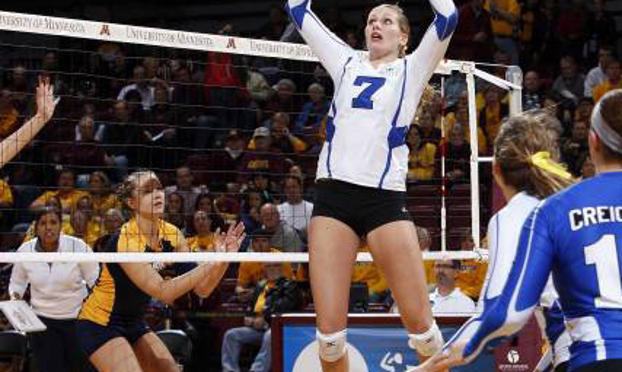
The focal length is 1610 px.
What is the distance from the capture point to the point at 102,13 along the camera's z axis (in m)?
26.0

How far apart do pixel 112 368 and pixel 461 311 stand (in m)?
5.03

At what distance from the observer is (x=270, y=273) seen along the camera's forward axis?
1656 cm

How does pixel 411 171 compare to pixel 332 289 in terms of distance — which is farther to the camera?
pixel 411 171

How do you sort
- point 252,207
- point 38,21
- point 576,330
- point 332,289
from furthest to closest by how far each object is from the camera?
point 252,207
point 38,21
point 332,289
point 576,330

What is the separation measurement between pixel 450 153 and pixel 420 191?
858 millimetres

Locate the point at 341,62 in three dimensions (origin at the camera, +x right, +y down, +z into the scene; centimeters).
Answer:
(15, -61, 791)

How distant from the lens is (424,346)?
7.95m

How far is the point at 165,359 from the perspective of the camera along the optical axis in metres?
9.49

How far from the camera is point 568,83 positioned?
1959cm

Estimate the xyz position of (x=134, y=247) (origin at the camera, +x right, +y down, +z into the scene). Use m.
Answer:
(-1.03, 0.36, 9.49)

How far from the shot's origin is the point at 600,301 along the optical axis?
4.55 meters

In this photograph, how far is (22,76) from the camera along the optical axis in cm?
1974

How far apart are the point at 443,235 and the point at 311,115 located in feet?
27.0

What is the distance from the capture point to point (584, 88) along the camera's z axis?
1937 centimetres

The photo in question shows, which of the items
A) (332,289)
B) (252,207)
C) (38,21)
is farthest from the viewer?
(252,207)

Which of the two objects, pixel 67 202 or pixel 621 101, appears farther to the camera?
pixel 67 202

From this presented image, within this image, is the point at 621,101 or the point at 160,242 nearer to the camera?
the point at 621,101

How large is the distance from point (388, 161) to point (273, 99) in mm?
11272

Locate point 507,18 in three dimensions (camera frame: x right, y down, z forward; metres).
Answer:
(2.55, -2.17, 20.86)

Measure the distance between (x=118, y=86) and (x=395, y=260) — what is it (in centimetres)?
1396

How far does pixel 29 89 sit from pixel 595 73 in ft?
22.9

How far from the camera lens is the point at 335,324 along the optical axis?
25.6ft
